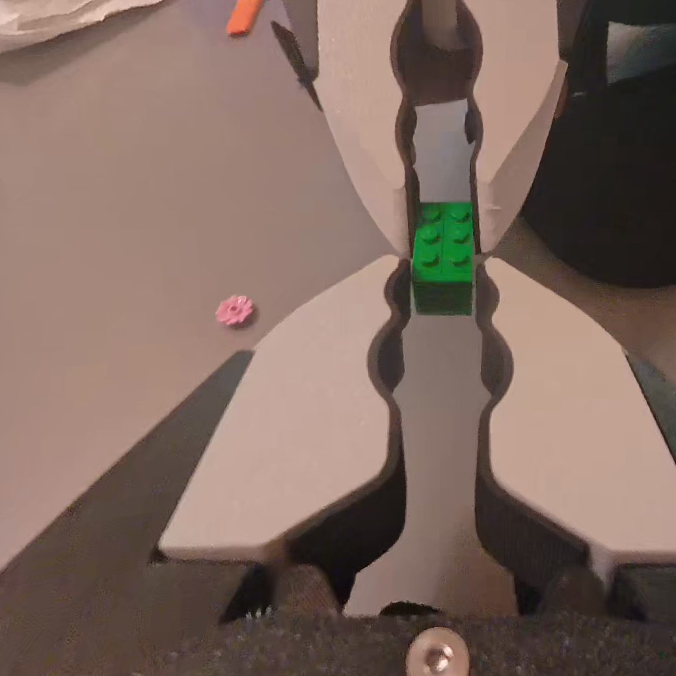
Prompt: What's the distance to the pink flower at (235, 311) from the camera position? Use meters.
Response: About 0.240 m from the camera.

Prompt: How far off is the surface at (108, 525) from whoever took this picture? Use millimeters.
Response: I'd say 73 mm.

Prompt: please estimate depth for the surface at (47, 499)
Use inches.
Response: It's 8.5 in away.

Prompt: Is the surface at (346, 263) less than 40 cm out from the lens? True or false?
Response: True

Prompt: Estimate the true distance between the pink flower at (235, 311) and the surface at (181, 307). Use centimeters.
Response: I get 2.9 cm.

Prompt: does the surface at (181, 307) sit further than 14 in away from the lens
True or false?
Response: False

